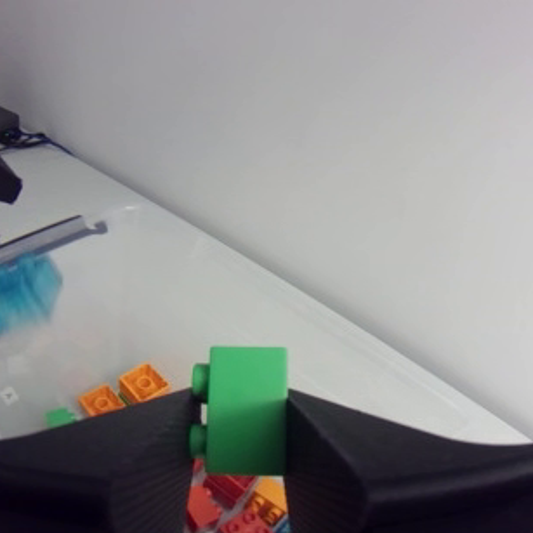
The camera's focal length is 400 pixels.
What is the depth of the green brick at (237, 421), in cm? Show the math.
True size ≈ 3.1 cm
Edge pixels: (236, 474), (239, 345)
Size in the image = √((239 − 236)² + (474 − 345)²) = 129 px
Distance = focal length × true size ÷ size in the image = 400 × 3.1 ÷ 129 = 9.6 cm
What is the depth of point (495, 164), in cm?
33.1
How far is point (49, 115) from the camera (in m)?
0.755
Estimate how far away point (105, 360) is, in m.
0.323
